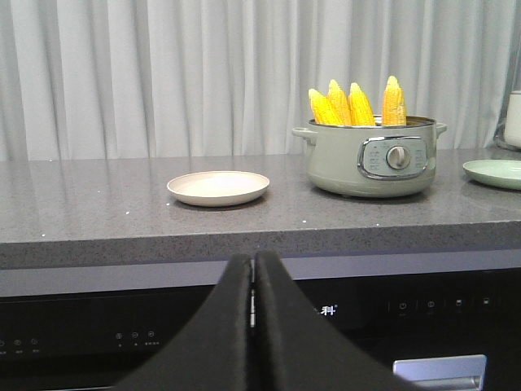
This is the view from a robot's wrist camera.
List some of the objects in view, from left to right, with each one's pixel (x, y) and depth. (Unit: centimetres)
- beige shallow bowl: [210, 188]; 79.5 cm
- yellow corn cob: [324, 113]; 79.3 cm
- yellow corn cob: [338, 98]; 83.7 cm
- yellow corn cob: [362, 114]; 83.8 cm
- yellow corn cob: [394, 106]; 81.1 cm
- light green plate: [502, 173]; 86.1 cm

